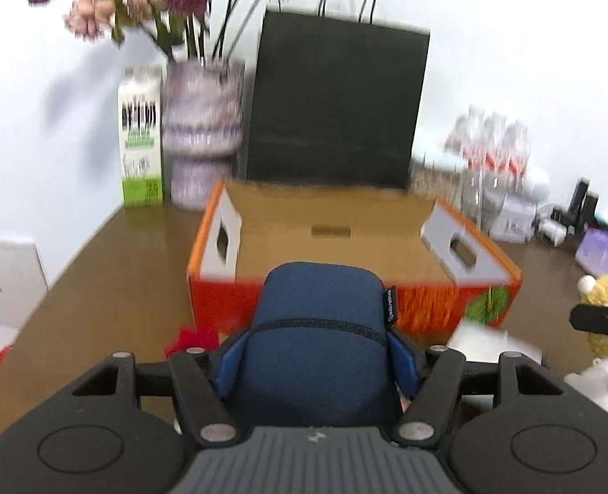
**Question:** Depth reading at the navy blue pouch at pixel x=321, y=337? Round it.
**Answer:** 12 cm

**Question:** What's the distance from my viewpoint to pixel x=512, y=98? Round it.
**Answer:** 56 cm

**Question:** Pixel x=504, y=322 or the open red cardboard box at pixel x=353, y=237, farther from camera?
**Answer:** the open red cardboard box at pixel x=353, y=237

